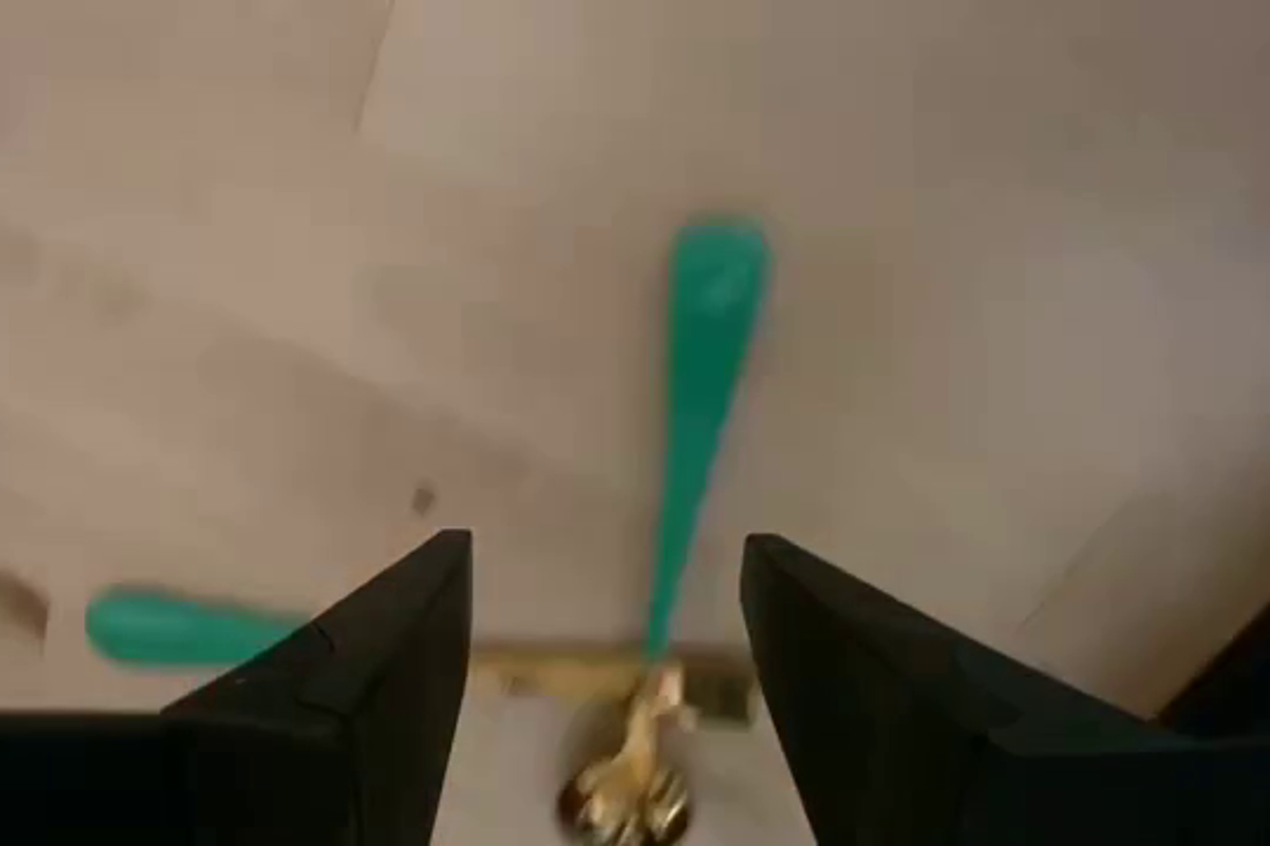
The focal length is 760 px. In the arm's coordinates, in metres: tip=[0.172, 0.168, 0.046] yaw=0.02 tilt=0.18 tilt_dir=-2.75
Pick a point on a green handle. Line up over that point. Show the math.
Green handle: pixel (151, 626)
Going straight down, the gripper lands at: (635, 413)
Offset right in the image ≈ -0.122 m
Offset up in the image ≈ -0.069 m
Image right, in the arm's axes = (cos(yaw), sin(yaw)) = (cos(0.02), sin(0.02)) = (1.000, 0.020)
Image up, in the arm's axes = (-sin(yaw), cos(yaw)) = (-0.020, 1.000)
Move = offset right × image right + offset up × image up = -0.122 × (1.000, 0.020) + (-0.069) × (-0.020, 1.000) = (-0.121, -0.071) m
Target = tip + move = (0.172, 0.168) + (-0.121, -0.071) = (0.051, 0.097) m
Length of the move = √((-0.121)² + (-0.071)²) = 0.140 m
Lined up to begin with (within 0.02 m)? 0.140 ≥ 0.02, so no
